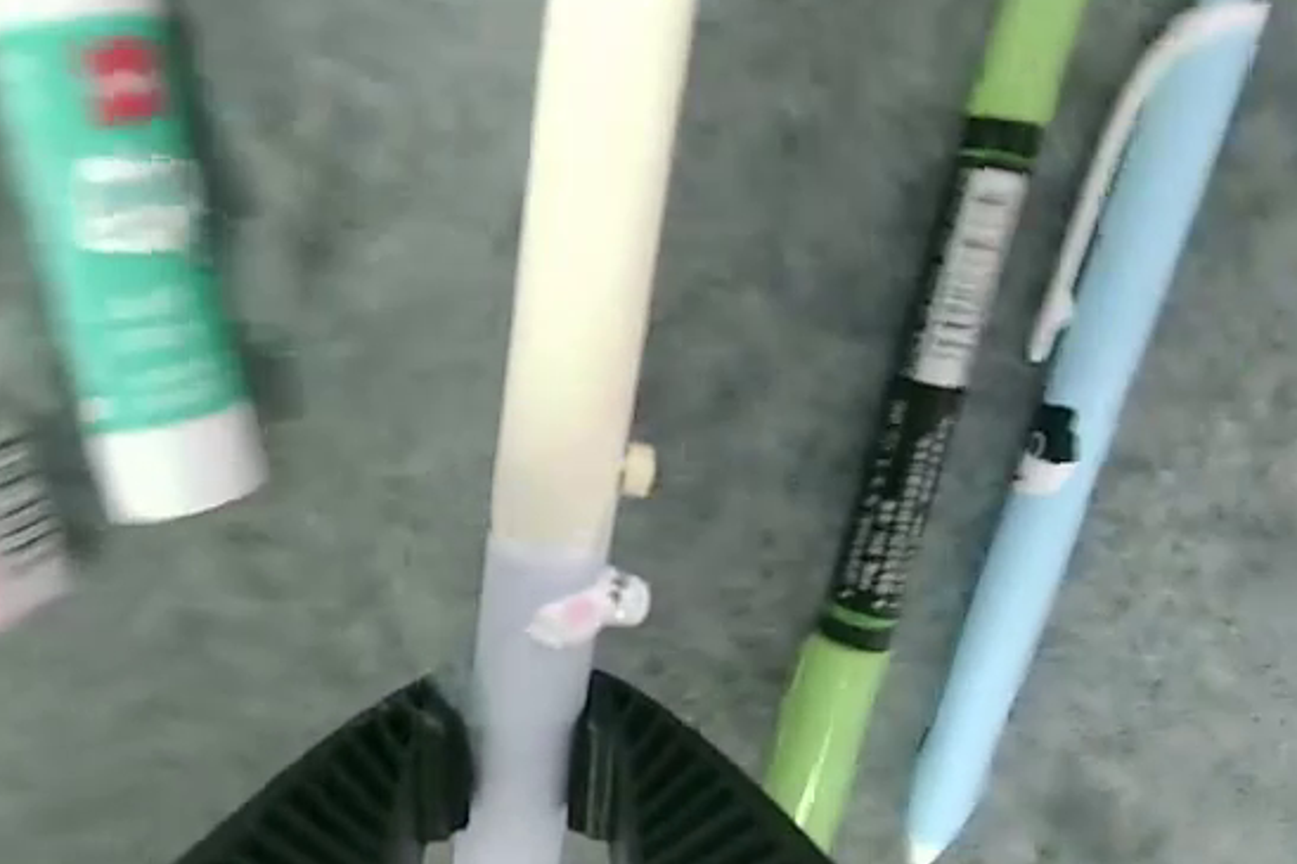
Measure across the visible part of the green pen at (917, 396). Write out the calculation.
Physical size ≈ 1.0 cm
Edges: (890, 388), (958, 408)
Apparent size = √((958 - 890)² + (408 - 388)²) = 71 px
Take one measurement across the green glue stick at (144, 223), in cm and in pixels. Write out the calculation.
Physical size ≈ 2.1 cm
Edges: (36, 251), (203, 209)
Apparent size = √((203 - 36)² + (251 - 209)²) = 172 px
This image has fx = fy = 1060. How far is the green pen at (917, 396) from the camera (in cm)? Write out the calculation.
Distance = focal length · physical size / apparent size = 1060 · 1.0 / 71 = 14.9 cm
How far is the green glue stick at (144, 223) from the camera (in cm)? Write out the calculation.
Distance = focal length · physical size / apparent size = 1060 · 2.1 / 172 = 12.9 cm
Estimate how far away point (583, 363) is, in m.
0.107
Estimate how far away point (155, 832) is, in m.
0.181
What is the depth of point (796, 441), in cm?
16.3
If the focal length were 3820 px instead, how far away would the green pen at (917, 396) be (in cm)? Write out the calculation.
Distance = focal length · physical size / apparent size = 3820 · 1.0 / 71 = 53.8 cm
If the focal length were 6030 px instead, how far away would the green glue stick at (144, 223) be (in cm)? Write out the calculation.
Distance = focal length · physical size / apparent size = 6030 · 2.1 / 172 = 73.6 cm
